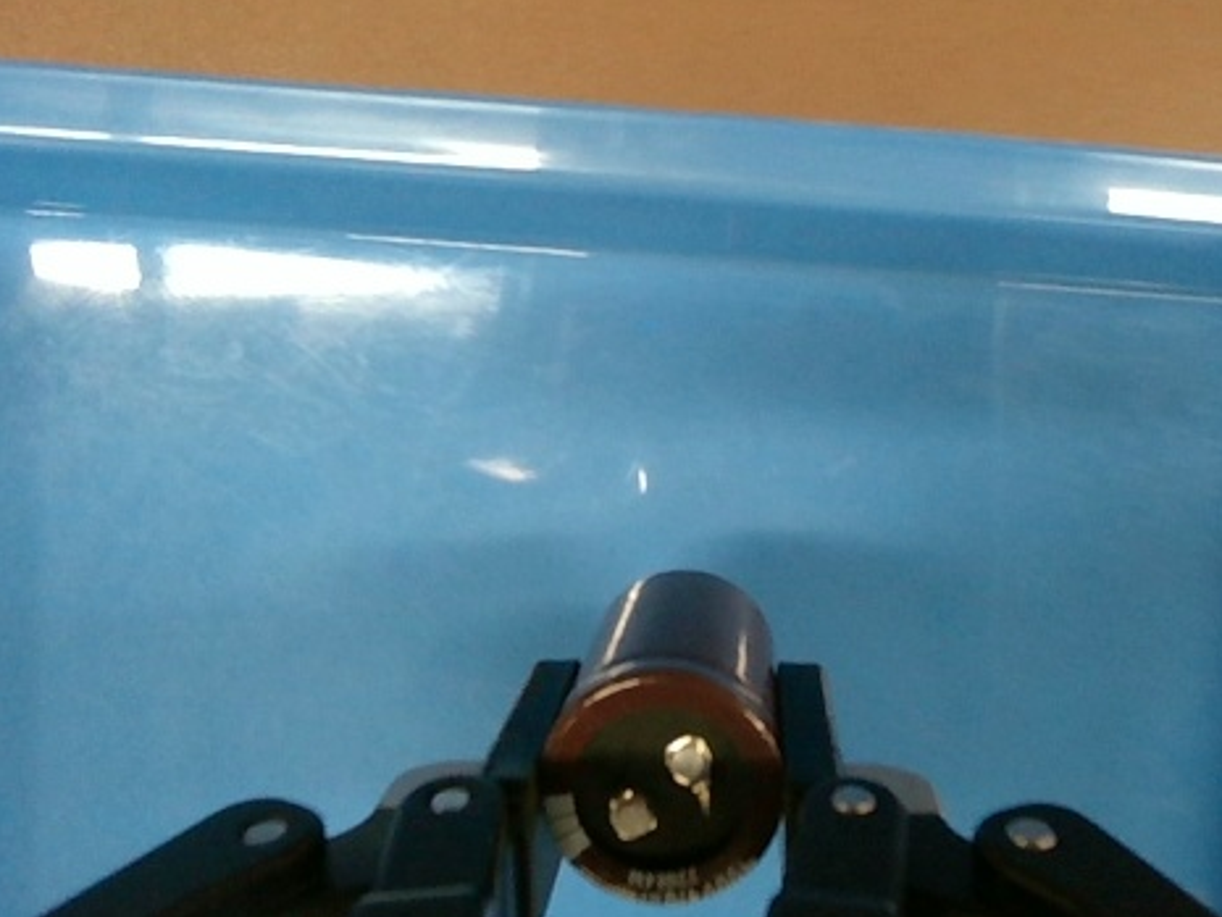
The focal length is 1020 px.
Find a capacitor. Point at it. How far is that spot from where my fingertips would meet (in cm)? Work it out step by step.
Where the fingertips would meet: pixel (675, 759), depth ≈ 16.4 cm
Capacitor: pixel (663, 734), depth ≈ 12.8 cm
Forward = object depth - fingertip depth = 12.8 - 16.4 = -3.6 cm
Right of the fingertips ≈ 0.1 cm
Down from the fingertips ≈ -1.7 cm
Distance = √(forward² + right² + down²) = √((-3.6)² + 0.1² + (-1.7)²) = 4.0 cm
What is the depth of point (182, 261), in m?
0.197
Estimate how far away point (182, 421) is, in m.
0.199
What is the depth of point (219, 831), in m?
0.109
